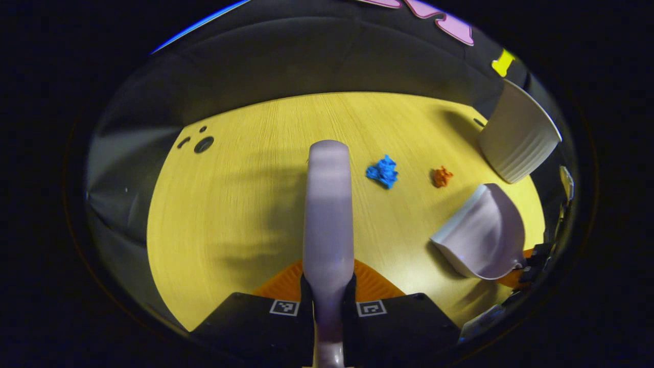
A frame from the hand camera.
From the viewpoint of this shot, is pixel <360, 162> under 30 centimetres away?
Yes

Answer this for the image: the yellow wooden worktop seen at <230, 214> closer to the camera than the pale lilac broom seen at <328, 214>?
No

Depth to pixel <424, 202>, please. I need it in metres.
0.208

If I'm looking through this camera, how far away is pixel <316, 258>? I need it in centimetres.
10.1

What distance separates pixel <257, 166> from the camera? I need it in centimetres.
23.3

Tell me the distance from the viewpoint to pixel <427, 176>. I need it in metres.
0.231

